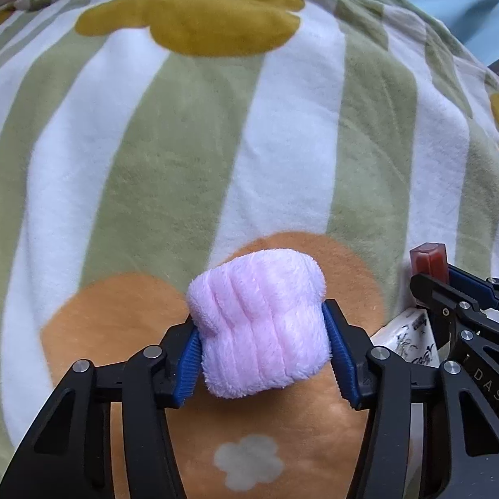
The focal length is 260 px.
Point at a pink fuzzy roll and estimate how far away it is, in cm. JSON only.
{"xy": [257, 308], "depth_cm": 8.9}
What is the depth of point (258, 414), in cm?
11.7
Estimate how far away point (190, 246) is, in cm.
12.3
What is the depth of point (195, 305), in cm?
9.3
